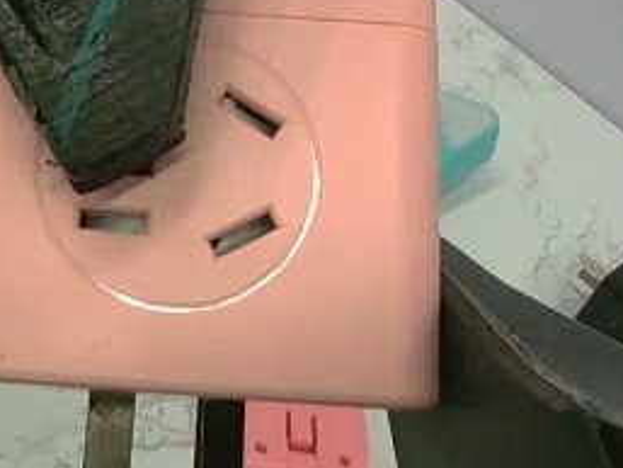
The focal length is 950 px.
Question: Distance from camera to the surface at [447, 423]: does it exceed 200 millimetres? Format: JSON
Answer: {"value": false}

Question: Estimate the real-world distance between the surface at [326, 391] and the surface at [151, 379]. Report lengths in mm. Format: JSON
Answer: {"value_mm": 19}

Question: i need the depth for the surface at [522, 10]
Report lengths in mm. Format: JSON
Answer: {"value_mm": 777}

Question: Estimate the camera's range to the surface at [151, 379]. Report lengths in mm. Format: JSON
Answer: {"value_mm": 103}

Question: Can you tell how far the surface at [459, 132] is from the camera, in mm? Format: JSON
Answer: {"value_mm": 605}

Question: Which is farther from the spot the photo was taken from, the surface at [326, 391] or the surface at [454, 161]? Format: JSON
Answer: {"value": "surface at [454, 161]"}

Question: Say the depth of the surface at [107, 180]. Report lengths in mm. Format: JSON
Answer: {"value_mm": 99}

